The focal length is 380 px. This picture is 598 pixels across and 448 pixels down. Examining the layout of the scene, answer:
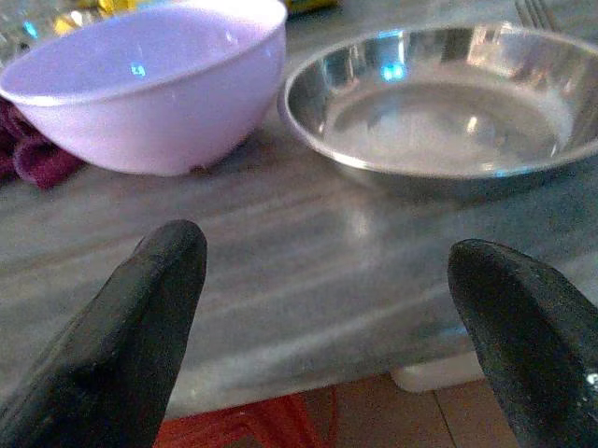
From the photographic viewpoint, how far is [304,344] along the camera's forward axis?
0.398 ft

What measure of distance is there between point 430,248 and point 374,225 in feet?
0.078

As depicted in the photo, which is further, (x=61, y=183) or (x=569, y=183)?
(x=61, y=183)

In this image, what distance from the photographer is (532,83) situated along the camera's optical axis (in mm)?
191

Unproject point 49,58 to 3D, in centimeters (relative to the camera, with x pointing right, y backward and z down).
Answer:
(-13.1, -19.5, -8.6)

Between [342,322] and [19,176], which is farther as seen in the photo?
[19,176]

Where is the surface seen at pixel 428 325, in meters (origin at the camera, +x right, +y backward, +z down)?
(0.041, -0.119, 0.033)

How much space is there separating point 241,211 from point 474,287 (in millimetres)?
106

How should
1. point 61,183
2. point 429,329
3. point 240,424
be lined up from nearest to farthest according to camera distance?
1. point 429,329
2. point 61,183
3. point 240,424

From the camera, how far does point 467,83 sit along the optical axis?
0.683 feet

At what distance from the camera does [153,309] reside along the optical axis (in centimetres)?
6.7

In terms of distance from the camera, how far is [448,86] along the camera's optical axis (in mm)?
213

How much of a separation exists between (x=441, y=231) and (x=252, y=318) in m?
0.078

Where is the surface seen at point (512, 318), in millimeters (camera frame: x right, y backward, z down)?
(42, -73, 19)

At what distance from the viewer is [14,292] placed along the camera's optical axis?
15.6 centimetres

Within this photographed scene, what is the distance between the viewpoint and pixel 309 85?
0.202 m

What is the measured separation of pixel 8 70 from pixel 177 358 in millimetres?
176

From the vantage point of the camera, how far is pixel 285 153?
19.3 centimetres

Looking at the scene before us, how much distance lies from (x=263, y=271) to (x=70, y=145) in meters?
0.106

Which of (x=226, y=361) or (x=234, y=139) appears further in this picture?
(x=234, y=139)

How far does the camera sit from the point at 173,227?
9.1 centimetres

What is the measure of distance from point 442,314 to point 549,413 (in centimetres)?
5.9

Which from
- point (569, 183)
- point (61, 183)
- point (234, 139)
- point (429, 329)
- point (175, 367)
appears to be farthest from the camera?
point (61, 183)
